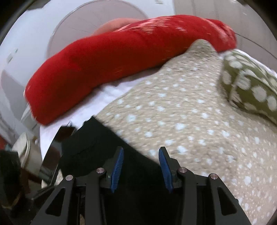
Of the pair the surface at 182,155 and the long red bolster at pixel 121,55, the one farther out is the long red bolster at pixel 121,55.
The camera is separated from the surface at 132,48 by 9.5 inches.
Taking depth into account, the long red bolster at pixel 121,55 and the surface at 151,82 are 4.4 inches apart.
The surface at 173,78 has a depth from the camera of 11.1 inches.
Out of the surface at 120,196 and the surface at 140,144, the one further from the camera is the surface at 140,144.
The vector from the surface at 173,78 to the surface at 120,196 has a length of 12.1 inches.
